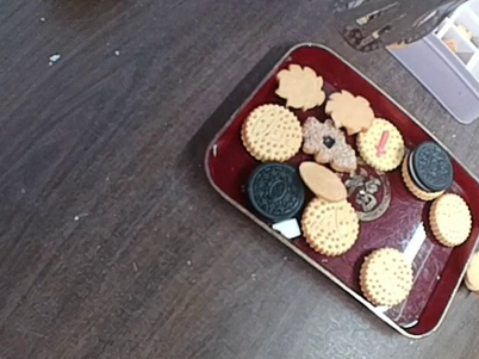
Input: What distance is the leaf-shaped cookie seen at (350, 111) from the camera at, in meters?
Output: approximately 0.323 m
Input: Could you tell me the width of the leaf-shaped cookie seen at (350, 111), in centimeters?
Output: approximately 4.1 cm
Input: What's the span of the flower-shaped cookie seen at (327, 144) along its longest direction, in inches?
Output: approximately 2.2 in
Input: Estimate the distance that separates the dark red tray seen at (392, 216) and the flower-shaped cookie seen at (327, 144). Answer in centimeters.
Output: approximately 8.5 cm
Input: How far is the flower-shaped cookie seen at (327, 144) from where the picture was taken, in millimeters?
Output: approximately 321 mm
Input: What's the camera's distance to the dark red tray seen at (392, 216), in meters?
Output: approximately 0.330 m
